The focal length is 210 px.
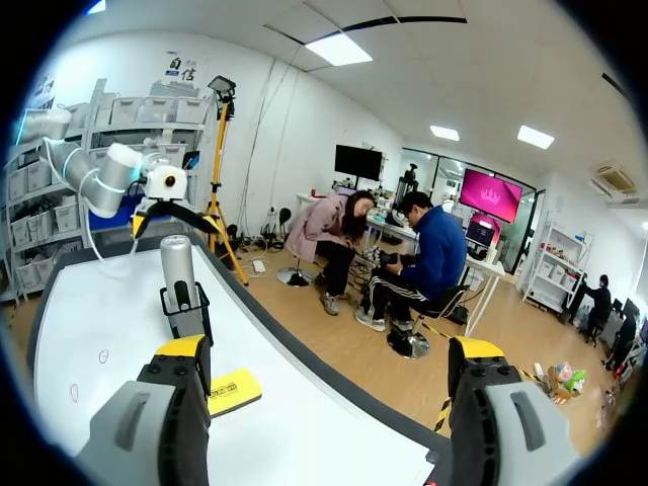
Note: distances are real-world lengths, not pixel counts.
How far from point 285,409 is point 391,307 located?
1.743m

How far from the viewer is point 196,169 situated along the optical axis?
63.19 inches

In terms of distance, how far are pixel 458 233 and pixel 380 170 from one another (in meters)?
1.451

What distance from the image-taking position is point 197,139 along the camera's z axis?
1659mm

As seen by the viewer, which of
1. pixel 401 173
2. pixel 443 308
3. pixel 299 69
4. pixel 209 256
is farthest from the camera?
pixel 401 173

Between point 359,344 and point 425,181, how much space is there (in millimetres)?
5193

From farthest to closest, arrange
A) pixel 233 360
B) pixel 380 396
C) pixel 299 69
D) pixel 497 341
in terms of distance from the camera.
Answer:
1. pixel 299 69
2. pixel 497 341
3. pixel 380 396
4. pixel 233 360

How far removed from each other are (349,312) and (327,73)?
3.314 m

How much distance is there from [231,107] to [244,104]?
2.194 ft

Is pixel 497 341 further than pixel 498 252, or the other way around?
pixel 497 341

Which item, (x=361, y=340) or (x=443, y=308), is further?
(x=361, y=340)

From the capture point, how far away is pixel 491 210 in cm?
154.0

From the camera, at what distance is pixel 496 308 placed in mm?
2228

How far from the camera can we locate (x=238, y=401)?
0.217 meters

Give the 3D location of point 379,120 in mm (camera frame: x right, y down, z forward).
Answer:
(1140, -2913, 4187)

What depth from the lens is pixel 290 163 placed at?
9.647 feet

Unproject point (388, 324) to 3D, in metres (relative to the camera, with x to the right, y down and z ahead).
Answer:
(0.504, 0.657, 1.702)

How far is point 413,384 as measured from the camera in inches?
43.48

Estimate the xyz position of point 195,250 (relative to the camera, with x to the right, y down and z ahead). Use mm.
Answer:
(-454, 9, 625)

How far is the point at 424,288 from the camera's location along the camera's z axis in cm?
119.6

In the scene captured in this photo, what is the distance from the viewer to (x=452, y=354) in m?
0.082

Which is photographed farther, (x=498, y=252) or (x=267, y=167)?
(x=267, y=167)

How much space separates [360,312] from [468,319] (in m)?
1.266
